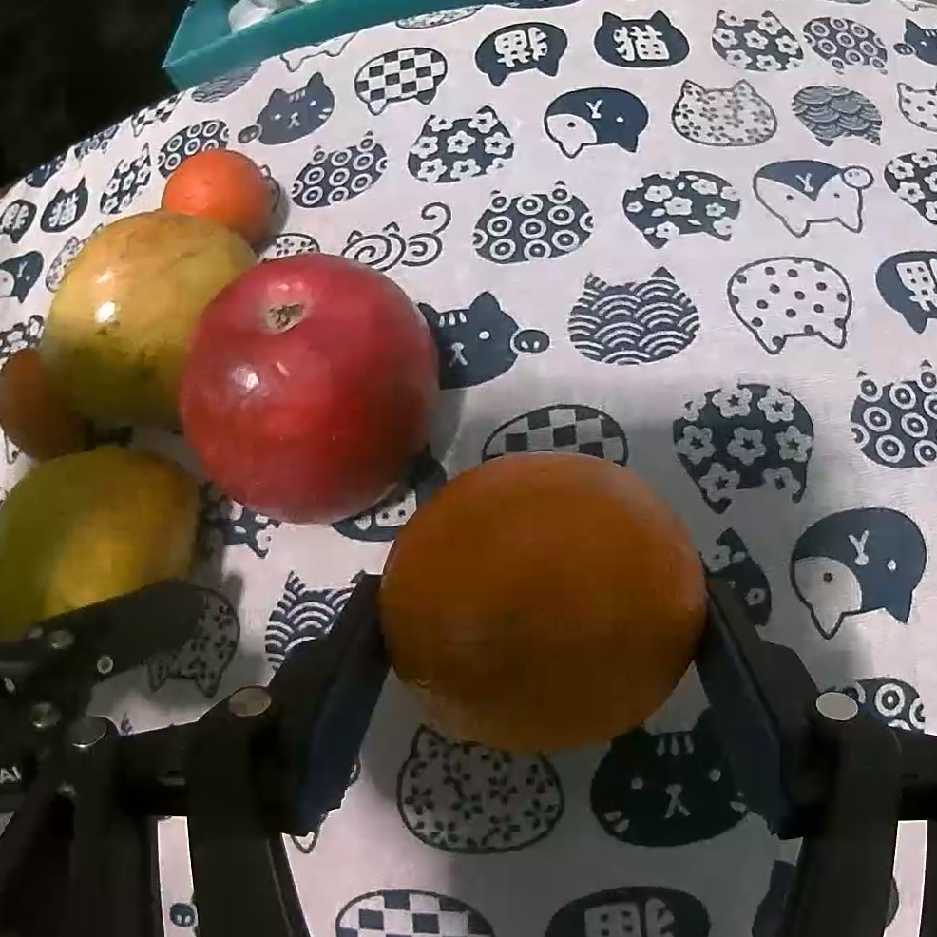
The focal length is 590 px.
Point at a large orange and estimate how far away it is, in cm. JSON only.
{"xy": [544, 589], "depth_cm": 8.9}
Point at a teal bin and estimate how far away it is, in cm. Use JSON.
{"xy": [205, 48], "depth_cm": 29.7}
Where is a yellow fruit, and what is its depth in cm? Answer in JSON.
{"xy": [131, 297], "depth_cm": 13.5}
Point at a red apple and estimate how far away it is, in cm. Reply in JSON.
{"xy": [306, 396], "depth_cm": 12.1}
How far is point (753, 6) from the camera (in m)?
0.198
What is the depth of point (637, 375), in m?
0.171
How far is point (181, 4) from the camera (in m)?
0.375
